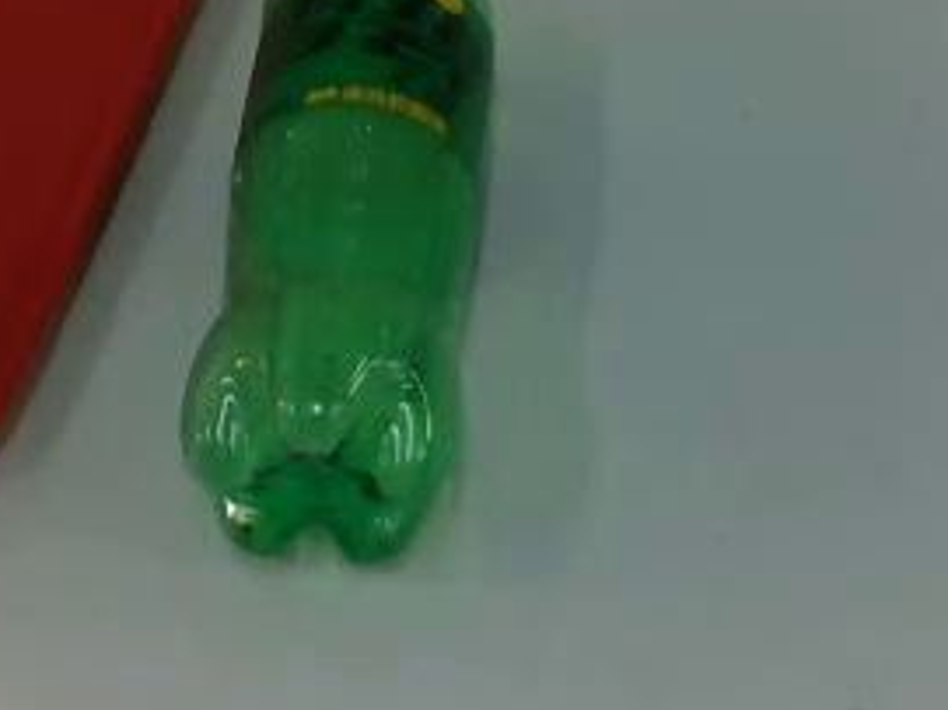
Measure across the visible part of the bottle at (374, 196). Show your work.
Real span ≈ 6.1 cm
Edge pixels: (235, 169), (482, 218)
Span in pixels = √((482 − 235)² + (218 − 169)²) = 252 px
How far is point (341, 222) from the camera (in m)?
0.490
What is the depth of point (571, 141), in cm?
58.3
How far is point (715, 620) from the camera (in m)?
0.477
